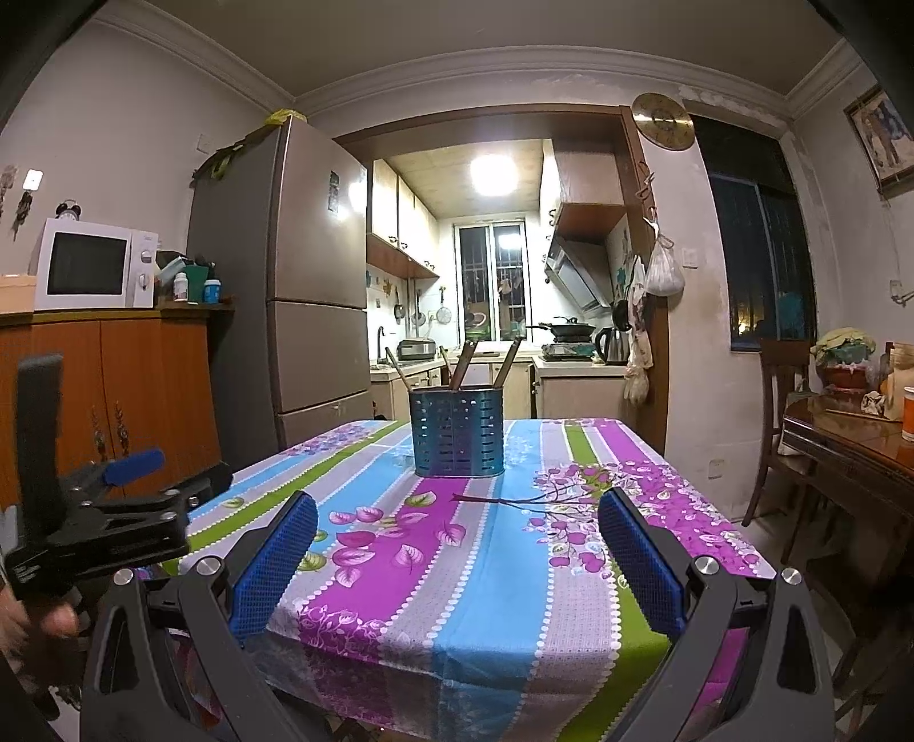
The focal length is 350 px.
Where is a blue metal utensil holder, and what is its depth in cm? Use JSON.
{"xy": [457, 432], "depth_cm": 54.4}
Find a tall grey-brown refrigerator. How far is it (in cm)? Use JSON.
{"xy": [309, 286], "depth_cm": 108.1}
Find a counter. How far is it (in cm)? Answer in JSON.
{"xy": [497, 577], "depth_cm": 28.5}
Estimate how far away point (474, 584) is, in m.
0.277
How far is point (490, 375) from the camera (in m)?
3.260
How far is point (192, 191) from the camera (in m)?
1.047
